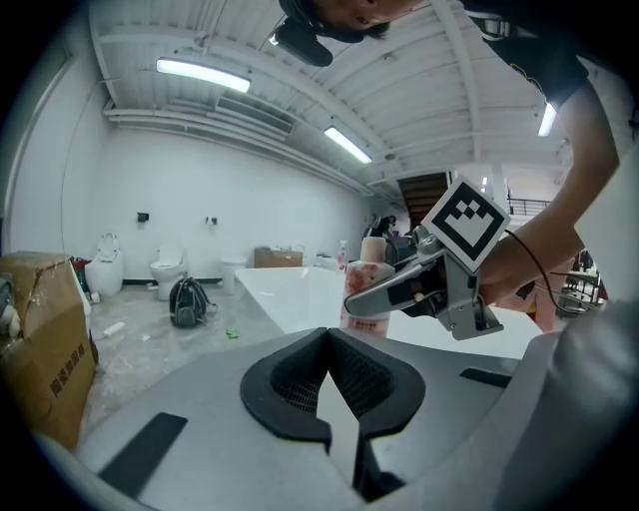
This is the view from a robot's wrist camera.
Given the backpack at (x=188, y=302) and the bottle at (x=367, y=272), return the one closer to the camera. -> the bottle
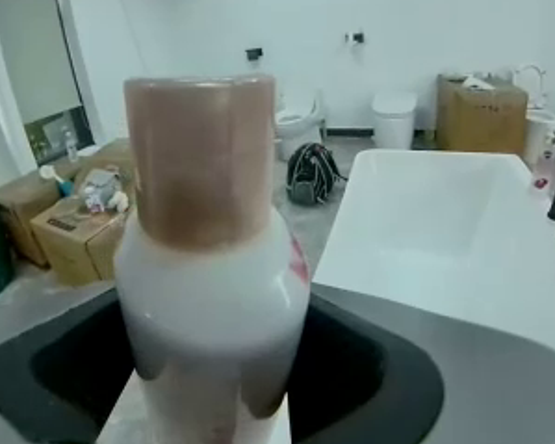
Given point (x=446, y=6) and the bathtub at (x=453, y=207), return the one closer to the camera. -> the bathtub at (x=453, y=207)
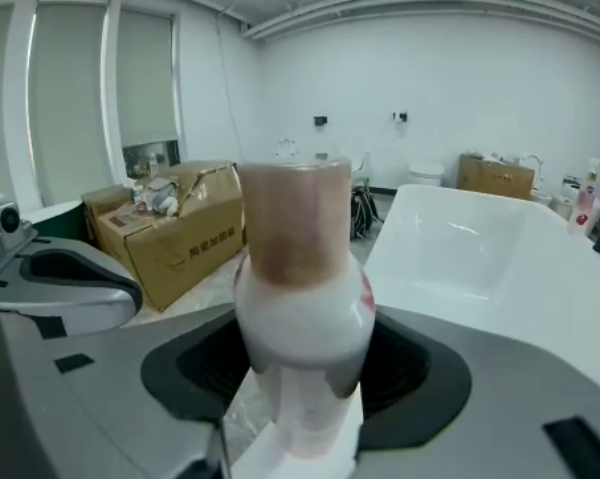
Given point (x=339, y=33) and point (x=413, y=188), return the one closer to the camera. -> point (x=413, y=188)
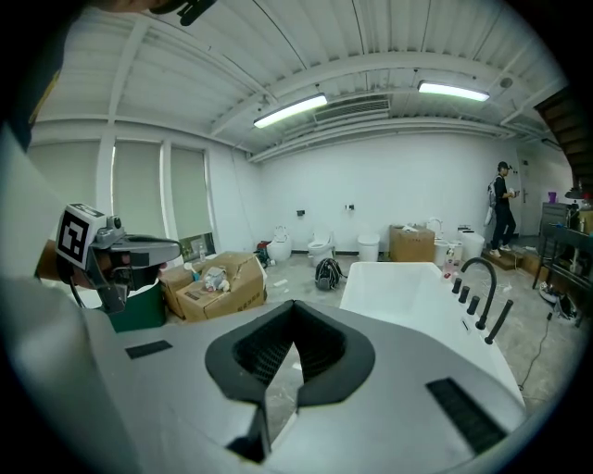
Given point (x=369, y=173) and point (x=384, y=313), return the one closer to the camera. -> point (x=384, y=313)
